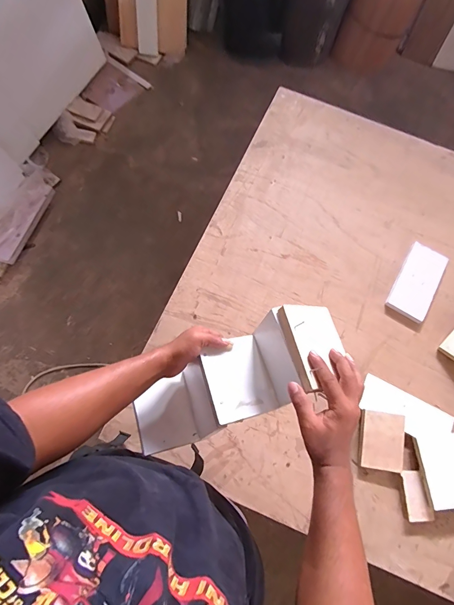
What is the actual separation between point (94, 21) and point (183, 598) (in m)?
2.287

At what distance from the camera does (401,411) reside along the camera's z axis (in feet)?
2.486

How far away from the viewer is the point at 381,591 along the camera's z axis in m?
1.182

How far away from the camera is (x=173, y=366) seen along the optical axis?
0.553 metres

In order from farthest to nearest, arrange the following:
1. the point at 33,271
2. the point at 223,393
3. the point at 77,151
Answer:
the point at 77,151 > the point at 33,271 > the point at 223,393

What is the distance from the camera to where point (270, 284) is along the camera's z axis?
0.875 meters

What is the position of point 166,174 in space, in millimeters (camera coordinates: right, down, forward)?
(-299, -632, 1664)

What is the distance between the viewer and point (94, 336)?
1514 mm

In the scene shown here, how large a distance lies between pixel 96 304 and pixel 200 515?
1281 mm

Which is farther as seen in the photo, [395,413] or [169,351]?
[395,413]

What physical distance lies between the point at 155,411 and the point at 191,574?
313mm

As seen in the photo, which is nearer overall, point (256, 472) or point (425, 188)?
point (256, 472)

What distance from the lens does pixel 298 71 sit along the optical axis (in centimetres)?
193.4

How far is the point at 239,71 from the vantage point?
6.299 ft

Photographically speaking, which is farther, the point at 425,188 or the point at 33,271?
the point at 33,271

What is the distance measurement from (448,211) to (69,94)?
177.0 cm

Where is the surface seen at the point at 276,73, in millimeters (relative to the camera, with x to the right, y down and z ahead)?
(283, -1313, 1935)

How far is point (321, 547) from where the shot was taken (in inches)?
15.46

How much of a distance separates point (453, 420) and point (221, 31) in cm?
222.2

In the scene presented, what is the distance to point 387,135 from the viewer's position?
105.3cm

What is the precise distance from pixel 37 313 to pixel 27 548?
4.614 feet

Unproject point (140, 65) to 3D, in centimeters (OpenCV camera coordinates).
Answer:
(-47.6, -129.3, 184.9)

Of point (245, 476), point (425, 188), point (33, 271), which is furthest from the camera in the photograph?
point (33, 271)
